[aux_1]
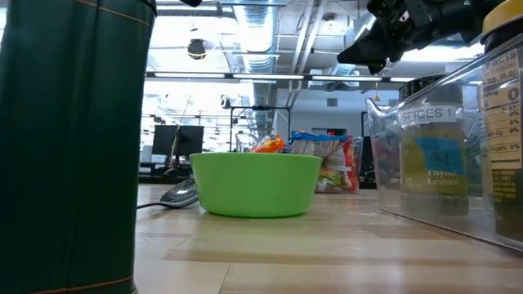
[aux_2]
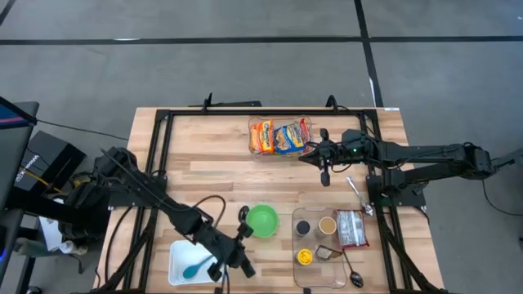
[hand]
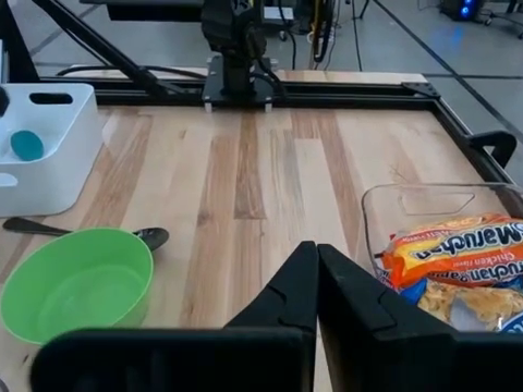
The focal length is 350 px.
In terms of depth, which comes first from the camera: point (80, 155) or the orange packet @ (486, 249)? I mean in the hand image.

The orange packet @ (486, 249).

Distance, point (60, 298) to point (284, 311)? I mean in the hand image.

13.9 in.

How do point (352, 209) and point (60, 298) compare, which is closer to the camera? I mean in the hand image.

Point (60, 298).

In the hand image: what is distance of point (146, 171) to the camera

19.8 in.

